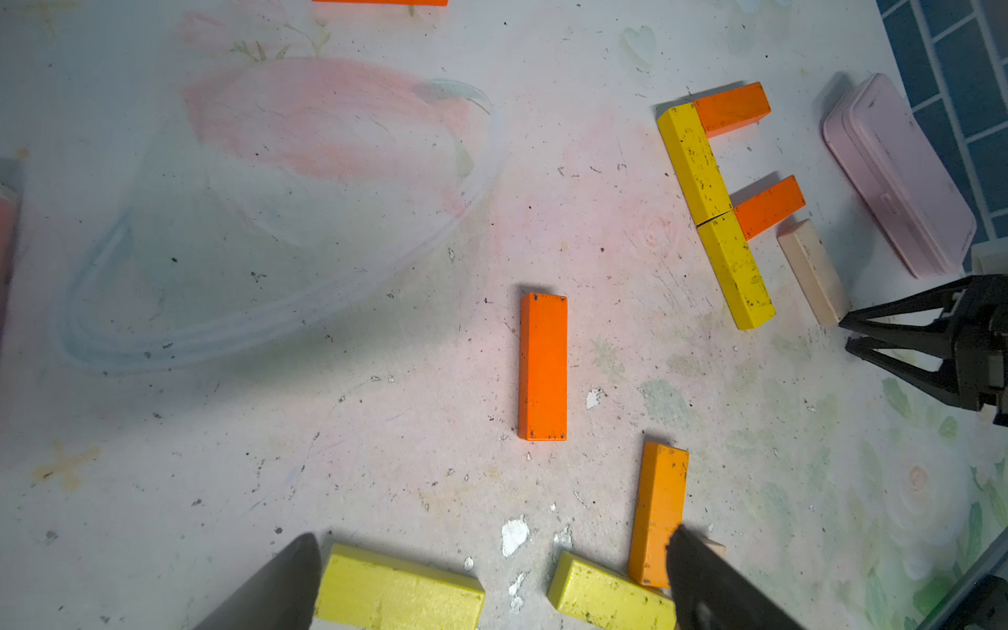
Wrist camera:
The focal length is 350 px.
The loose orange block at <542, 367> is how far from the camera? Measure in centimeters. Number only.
22.5
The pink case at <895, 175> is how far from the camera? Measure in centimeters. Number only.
33.8
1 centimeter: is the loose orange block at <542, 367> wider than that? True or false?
true
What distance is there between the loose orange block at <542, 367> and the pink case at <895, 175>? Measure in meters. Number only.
0.404
